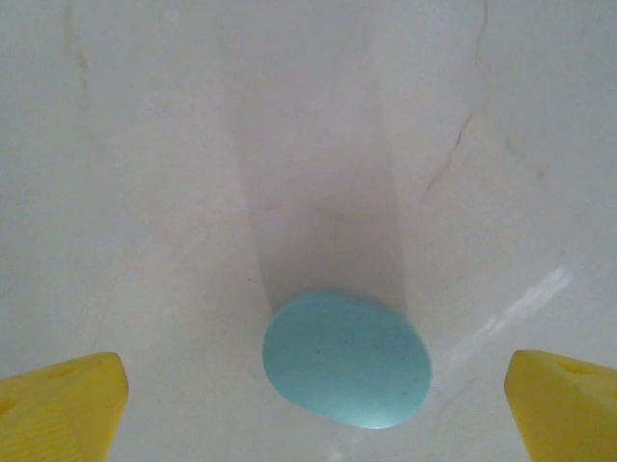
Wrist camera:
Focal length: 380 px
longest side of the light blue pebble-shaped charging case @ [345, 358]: 0.06 meters.
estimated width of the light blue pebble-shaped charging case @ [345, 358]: 0.04 meters.
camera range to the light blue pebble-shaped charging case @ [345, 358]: 0.13 meters.
